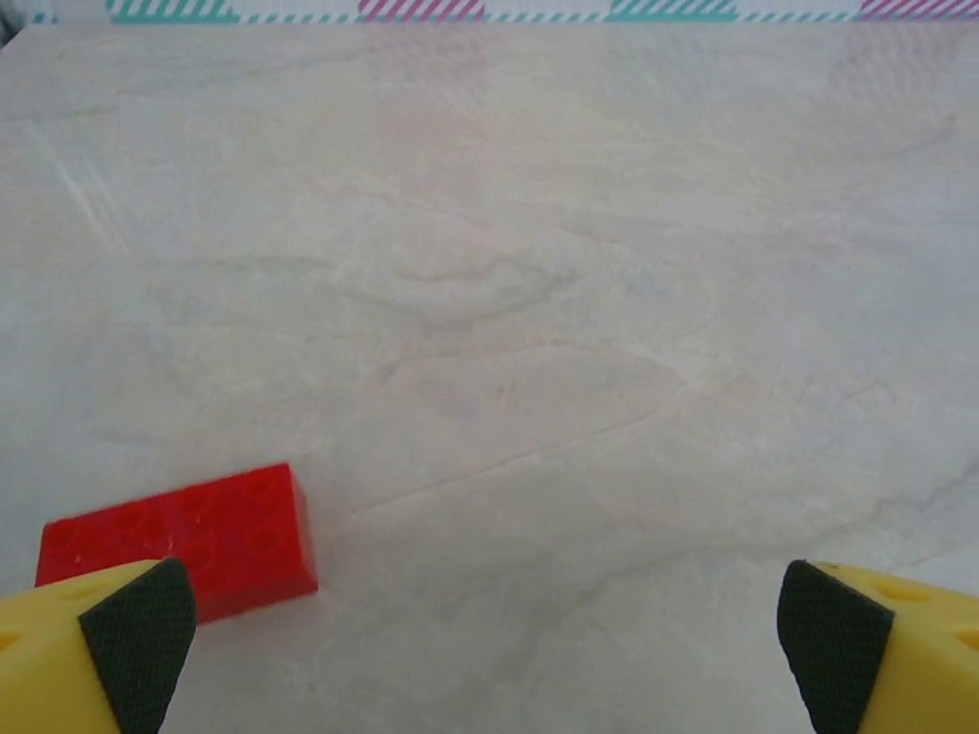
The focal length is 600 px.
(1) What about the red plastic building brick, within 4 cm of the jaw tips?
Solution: nope
